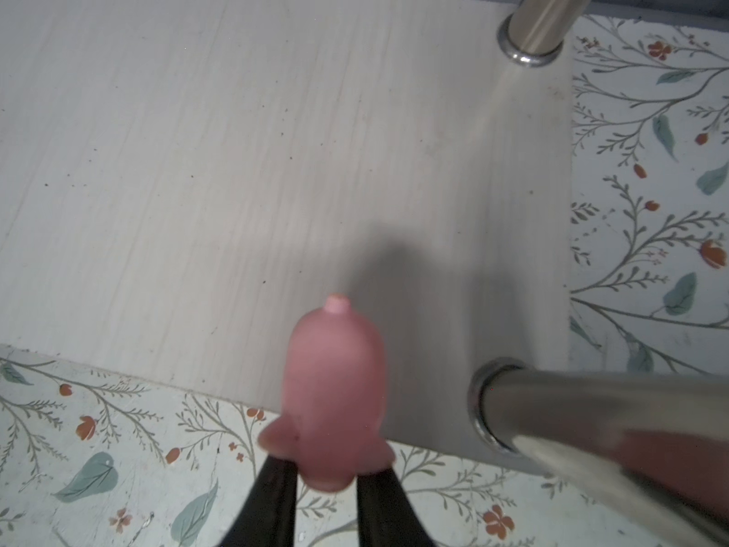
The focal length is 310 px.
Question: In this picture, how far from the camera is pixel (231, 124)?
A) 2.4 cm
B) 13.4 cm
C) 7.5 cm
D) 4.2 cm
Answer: B) 13.4 cm

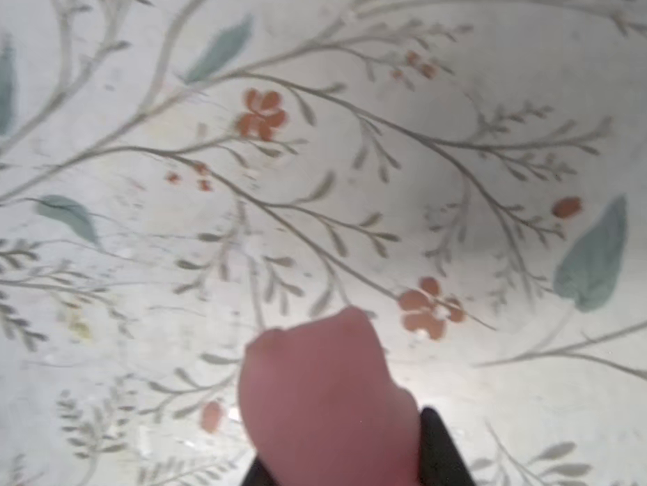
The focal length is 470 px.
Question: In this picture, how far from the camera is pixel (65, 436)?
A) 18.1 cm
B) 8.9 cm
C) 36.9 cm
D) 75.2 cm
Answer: A) 18.1 cm

